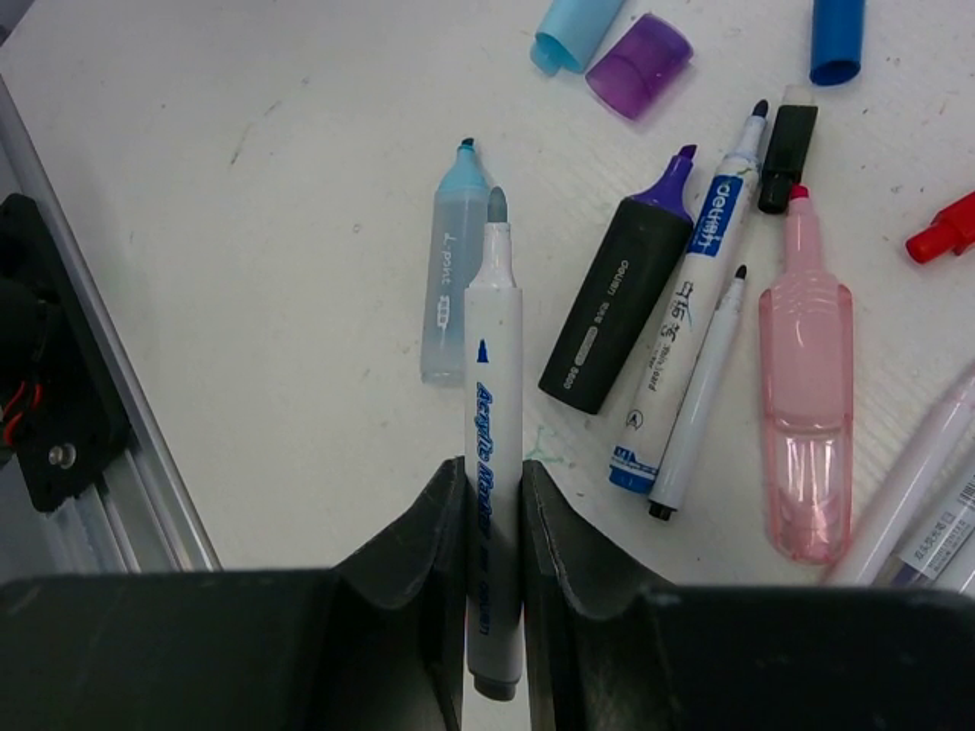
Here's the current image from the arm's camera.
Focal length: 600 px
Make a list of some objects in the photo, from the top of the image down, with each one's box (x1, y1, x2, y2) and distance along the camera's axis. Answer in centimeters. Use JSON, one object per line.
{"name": "blue marker cap", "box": [809, 0, 865, 87], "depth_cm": 18.9}
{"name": "light blue marker cap", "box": [530, 0, 623, 76], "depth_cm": 22.3}
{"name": "purple marker cap", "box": [587, 14, 693, 120], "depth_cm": 21.3}
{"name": "black marker cap", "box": [759, 87, 818, 215], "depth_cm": 19.0}
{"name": "white blue marker", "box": [609, 101, 768, 493], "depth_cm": 19.4}
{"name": "blue marker cap", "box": [437, 139, 488, 193], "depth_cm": 23.9}
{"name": "light blue highlighter", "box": [420, 139, 489, 387], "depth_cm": 23.5}
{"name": "purple marker cap", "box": [631, 145, 696, 222], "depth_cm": 20.3}
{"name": "pink highlighter", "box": [760, 186, 853, 563], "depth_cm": 17.9}
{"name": "white blue marker", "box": [465, 187, 524, 701], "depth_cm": 12.0}
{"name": "thin white marker", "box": [649, 265, 746, 521], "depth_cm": 19.4}
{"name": "blue marker cap", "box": [609, 466, 654, 495], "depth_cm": 19.4}
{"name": "black marker cap", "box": [474, 675, 516, 702], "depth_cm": 12.6}

